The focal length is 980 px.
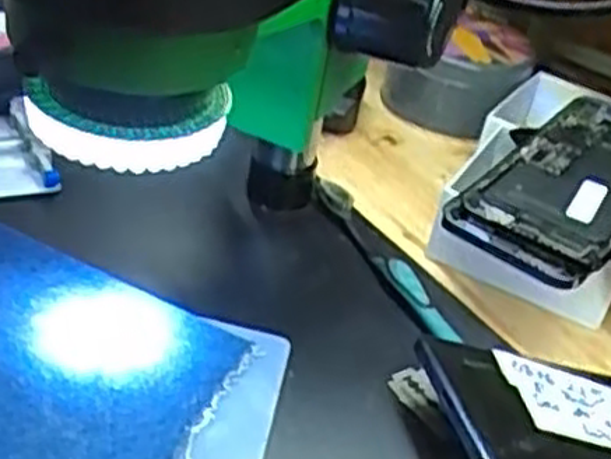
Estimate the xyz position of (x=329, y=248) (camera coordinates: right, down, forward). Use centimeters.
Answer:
(1.2, 1.0, 49.7)

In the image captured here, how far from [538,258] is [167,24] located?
259 millimetres

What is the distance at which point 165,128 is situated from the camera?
0.336m

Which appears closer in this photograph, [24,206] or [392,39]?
[392,39]

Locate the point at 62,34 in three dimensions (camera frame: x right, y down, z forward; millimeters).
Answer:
(-73, -59, 292)

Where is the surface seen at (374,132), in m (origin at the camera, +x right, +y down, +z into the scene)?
(0.045, -0.064, 0.645)

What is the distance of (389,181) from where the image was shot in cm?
60.8

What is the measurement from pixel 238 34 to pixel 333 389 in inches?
7.01

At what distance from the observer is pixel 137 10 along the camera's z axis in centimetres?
26.8

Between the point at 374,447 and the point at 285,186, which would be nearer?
the point at 374,447

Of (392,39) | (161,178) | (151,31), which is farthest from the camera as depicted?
(161,178)

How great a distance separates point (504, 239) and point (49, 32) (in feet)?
0.867

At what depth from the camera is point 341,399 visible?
0.415 metres

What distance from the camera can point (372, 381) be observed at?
42.6 centimetres

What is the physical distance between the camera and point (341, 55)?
16.85 inches

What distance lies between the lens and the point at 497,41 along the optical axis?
25.88 inches

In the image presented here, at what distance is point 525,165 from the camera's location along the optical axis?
0.524 m

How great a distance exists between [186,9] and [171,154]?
7.7 cm

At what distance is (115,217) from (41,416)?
5.65 inches

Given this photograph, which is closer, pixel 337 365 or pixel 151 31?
pixel 151 31

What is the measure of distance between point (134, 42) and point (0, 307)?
0.591ft

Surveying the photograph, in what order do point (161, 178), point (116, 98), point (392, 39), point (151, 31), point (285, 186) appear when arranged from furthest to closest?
point (285, 186) > point (161, 178) > point (392, 39) > point (116, 98) > point (151, 31)

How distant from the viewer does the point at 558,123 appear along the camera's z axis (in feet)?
1.822
